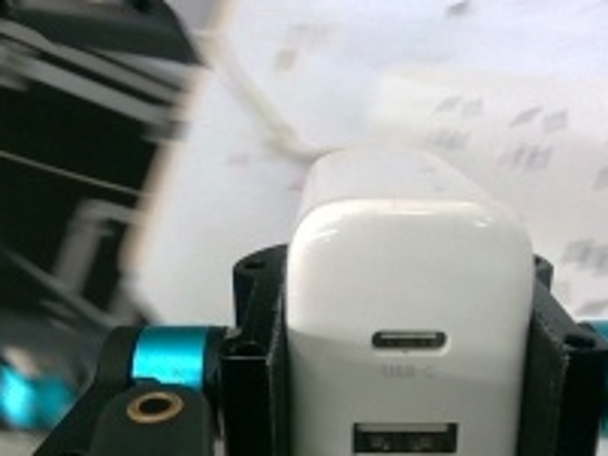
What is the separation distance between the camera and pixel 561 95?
8.84 inches

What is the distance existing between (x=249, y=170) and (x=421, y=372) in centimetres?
38.4

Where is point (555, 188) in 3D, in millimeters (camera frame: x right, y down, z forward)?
(82, -13, 215)

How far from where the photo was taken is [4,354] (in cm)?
14.0

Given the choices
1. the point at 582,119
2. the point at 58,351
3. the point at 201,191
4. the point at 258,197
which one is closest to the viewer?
the point at 58,351

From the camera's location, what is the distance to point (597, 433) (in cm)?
7.8

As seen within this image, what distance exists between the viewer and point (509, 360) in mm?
83

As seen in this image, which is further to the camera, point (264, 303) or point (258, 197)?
point (258, 197)

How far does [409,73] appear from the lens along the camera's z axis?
0.968ft

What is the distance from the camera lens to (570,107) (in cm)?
22.0

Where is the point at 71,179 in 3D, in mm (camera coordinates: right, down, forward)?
(-673, -139, 1922)

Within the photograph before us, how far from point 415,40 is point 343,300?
0.957 ft

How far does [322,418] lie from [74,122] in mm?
2009

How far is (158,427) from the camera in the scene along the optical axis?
6.6cm

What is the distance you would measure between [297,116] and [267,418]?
0.36 metres

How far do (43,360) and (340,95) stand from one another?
0.935 feet

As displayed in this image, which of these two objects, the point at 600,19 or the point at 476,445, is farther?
the point at 600,19

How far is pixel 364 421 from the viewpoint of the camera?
0.09m

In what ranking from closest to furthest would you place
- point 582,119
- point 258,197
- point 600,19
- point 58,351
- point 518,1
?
point 58,351, point 582,119, point 600,19, point 518,1, point 258,197

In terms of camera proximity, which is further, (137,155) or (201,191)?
(137,155)

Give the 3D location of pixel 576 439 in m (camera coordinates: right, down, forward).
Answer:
(0.033, 0.026, 0.078)

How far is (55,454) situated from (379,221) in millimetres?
45

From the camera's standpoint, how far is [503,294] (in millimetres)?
81
